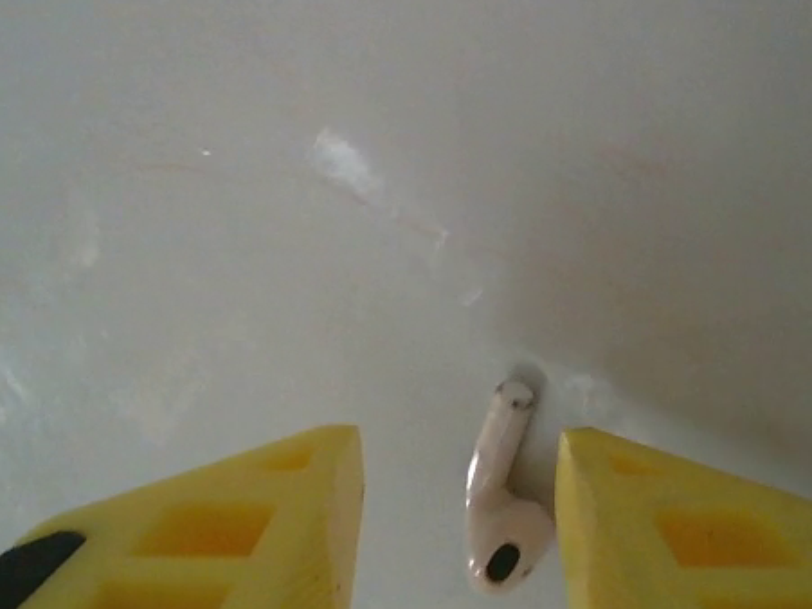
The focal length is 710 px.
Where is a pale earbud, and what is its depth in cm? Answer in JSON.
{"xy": [508, 528], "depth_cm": 11.2}
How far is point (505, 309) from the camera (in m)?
0.108
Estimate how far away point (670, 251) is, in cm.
9.4
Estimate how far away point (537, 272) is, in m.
0.104
